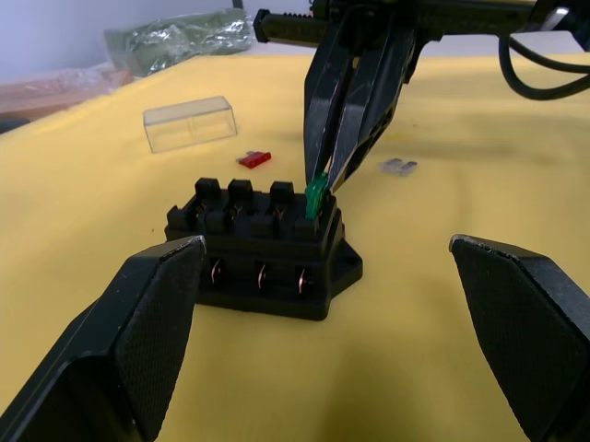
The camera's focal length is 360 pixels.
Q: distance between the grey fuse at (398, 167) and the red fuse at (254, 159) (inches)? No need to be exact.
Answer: 4
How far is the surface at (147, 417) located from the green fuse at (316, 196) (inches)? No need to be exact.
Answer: 3
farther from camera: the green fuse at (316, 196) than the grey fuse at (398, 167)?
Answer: No.
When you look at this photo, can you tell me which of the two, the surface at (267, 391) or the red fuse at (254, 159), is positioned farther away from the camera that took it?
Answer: red fuse at (254, 159)
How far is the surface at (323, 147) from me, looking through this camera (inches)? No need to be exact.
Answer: 5
